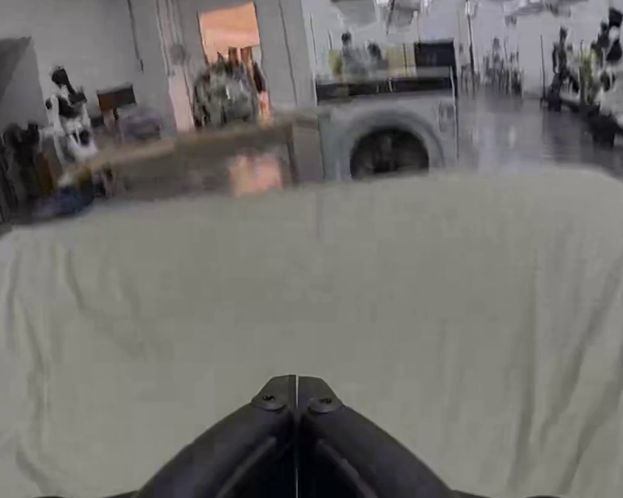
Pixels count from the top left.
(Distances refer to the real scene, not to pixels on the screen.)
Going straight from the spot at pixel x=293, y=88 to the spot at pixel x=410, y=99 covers 5.3 m.
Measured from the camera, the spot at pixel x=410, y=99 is 1.4 m away.
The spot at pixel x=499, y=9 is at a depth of 5.7 m.
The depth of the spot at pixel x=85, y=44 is 4.4 m.
